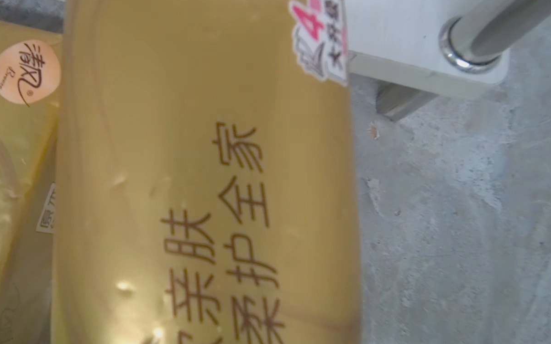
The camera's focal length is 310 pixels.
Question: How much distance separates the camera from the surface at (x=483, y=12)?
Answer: The camera sees the surface at (x=483, y=12) at a depth of 0.167 m.

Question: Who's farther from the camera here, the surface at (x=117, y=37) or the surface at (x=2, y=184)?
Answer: Checking the surface at (x=117, y=37) against the surface at (x=2, y=184), the farther from the camera turns out to be the surface at (x=2, y=184).

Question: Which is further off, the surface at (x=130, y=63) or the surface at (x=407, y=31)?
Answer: Measured from the camera, the farther of the surface at (x=130, y=63) and the surface at (x=407, y=31) is the surface at (x=407, y=31).

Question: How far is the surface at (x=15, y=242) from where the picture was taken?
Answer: The camera depth at the surface at (x=15, y=242) is 0.114 m.

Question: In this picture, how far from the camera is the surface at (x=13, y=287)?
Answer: The camera is separated from the surface at (x=13, y=287) by 0.118 m.

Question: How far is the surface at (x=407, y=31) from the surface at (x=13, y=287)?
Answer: The straight-line distance between the surface at (x=407, y=31) and the surface at (x=13, y=287) is 0.229 m.

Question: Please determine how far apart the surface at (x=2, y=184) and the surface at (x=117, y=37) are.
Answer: Measured point to point, the surface at (x=2, y=184) and the surface at (x=117, y=37) are 0.106 m apart.

